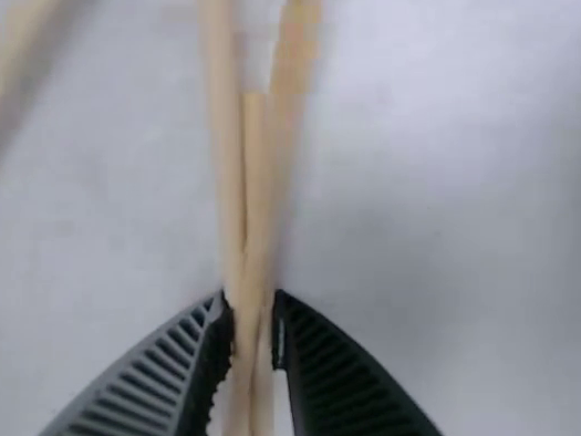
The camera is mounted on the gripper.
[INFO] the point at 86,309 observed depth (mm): 132
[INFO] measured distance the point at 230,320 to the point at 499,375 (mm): 92
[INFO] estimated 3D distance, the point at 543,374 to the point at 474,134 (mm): 96
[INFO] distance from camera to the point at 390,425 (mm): 90
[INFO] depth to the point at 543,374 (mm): 169
